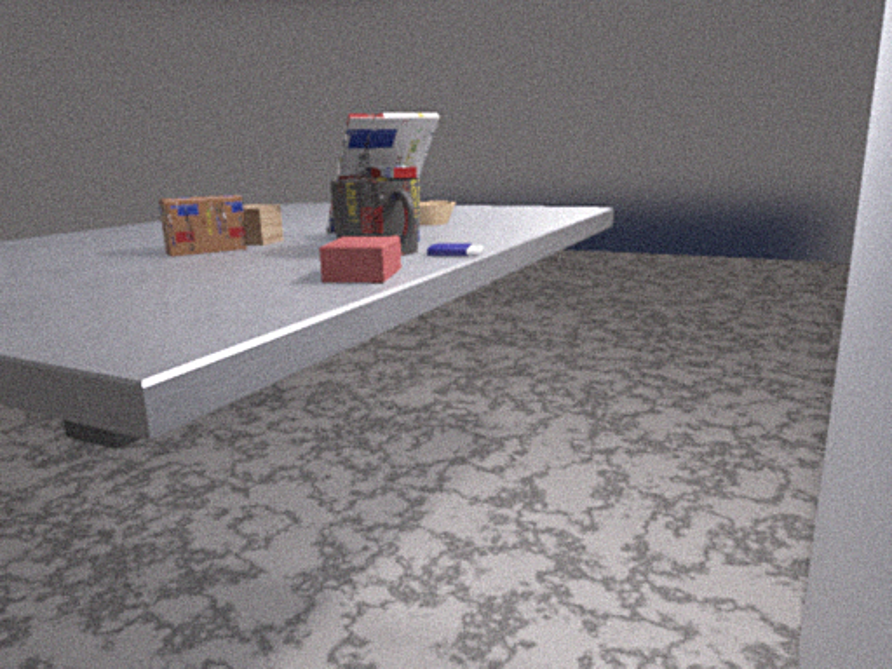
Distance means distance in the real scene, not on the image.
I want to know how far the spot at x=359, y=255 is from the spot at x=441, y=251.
13.6 centimetres

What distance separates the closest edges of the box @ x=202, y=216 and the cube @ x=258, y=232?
0.9 centimetres

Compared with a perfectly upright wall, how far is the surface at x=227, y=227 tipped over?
0 deg

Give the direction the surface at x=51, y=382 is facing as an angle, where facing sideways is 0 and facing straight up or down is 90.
0 deg

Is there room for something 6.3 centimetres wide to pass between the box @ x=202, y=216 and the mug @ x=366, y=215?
Yes

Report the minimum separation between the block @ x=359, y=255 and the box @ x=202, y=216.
19.0 centimetres

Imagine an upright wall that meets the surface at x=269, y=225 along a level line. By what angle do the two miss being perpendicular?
89 deg

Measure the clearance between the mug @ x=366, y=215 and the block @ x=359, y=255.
4.1 centimetres

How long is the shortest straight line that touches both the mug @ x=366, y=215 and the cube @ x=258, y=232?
10.9 centimetres

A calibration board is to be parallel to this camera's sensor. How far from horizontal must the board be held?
74 deg

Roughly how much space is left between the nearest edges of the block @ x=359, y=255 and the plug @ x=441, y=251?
6.9 centimetres

